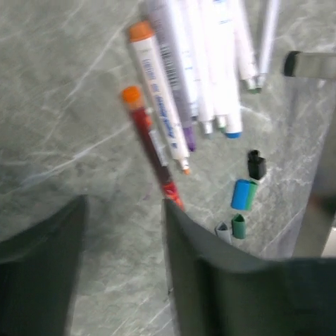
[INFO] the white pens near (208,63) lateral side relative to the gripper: right
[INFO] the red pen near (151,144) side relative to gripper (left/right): right
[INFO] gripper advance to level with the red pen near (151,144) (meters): 0.048
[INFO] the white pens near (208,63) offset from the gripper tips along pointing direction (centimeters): 9.2
